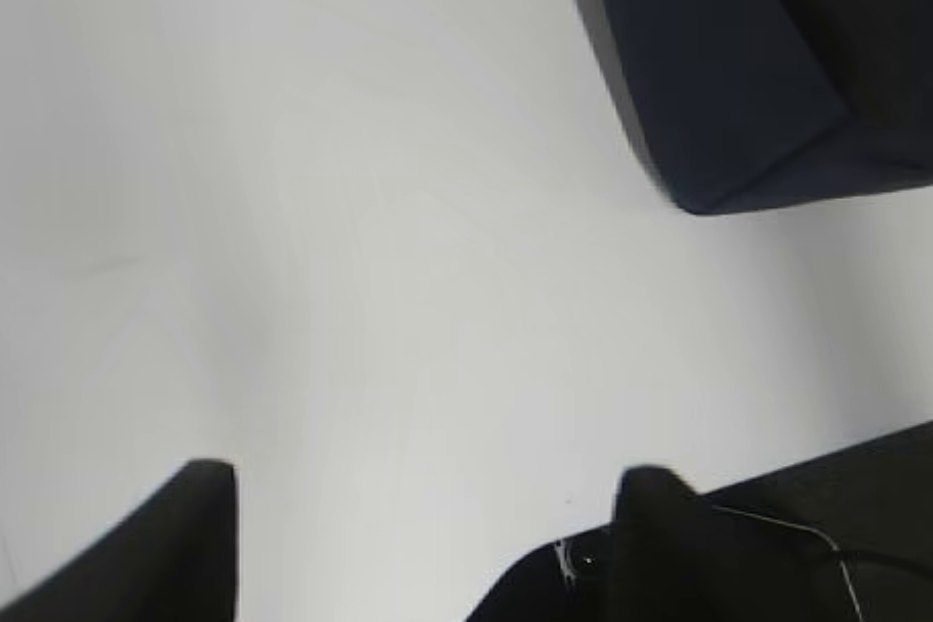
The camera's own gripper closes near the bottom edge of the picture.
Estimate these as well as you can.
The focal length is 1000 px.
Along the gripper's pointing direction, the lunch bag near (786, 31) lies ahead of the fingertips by 246 mm.
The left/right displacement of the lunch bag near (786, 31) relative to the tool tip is 117 mm to the right.
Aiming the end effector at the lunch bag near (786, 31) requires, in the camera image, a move up.
